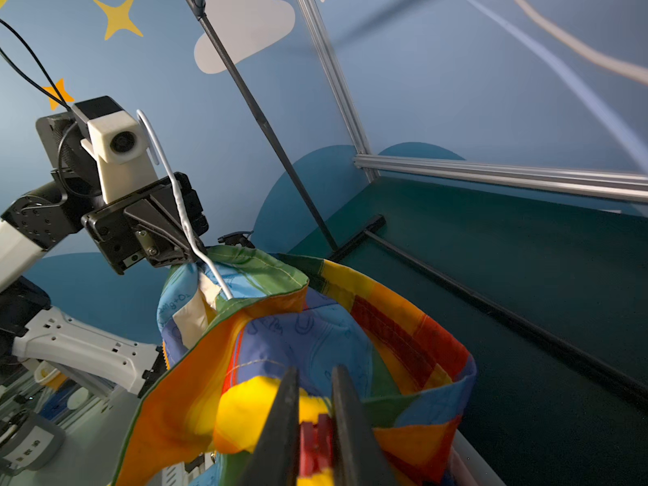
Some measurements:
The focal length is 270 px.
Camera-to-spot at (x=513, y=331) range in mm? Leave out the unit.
427

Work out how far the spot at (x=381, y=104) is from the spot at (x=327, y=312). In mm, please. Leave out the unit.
735

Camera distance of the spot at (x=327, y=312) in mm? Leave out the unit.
203

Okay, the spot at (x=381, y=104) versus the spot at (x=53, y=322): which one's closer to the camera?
spot at (x=53, y=322)

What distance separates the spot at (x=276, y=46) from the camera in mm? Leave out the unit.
765

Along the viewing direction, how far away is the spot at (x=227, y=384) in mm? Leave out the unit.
141

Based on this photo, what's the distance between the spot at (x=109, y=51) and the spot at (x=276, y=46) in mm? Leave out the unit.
420

